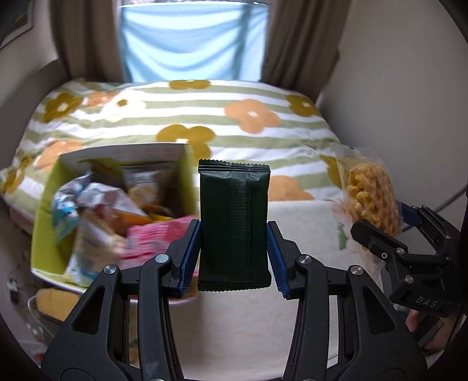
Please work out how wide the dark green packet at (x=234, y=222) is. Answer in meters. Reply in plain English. The width of the dark green packet at (x=234, y=222) is 0.04 m.
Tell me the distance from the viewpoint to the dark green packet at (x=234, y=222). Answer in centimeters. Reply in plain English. The camera sees the dark green packet at (x=234, y=222) at a depth of 11 cm.
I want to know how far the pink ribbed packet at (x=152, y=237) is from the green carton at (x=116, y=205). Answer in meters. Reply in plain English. Taking depth into account, the pink ribbed packet at (x=152, y=237) and the green carton at (x=116, y=205) are 0.10 m apart.
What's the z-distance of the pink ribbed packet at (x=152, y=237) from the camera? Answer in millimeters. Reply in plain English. The range from the camera to the pink ribbed packet at (x=152, y=237) is 191 mm.
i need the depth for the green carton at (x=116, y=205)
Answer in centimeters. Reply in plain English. The range from the camera to the green carton at (x=116, y=205) is 24 cm.
